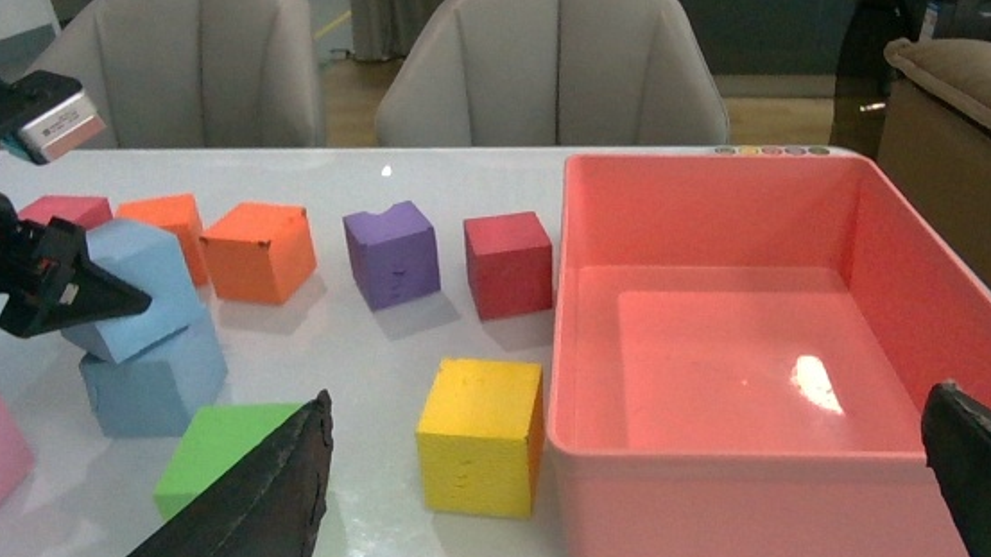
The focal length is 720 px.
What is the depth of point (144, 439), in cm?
46.1
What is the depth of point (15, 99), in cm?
35.0
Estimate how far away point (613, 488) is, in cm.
31.8
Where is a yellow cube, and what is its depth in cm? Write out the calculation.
Position in the image: (482, 436)
Edge pixels: (473, 514), (486, 358)
Apparent span = √((486 - 473)² + (514 - 358)²) = 157 px
Actual span ≈ 8.7 cm
Depth = focal length × actual span / apparent span = 720 × 8.7 / 157 = 39.9 cm
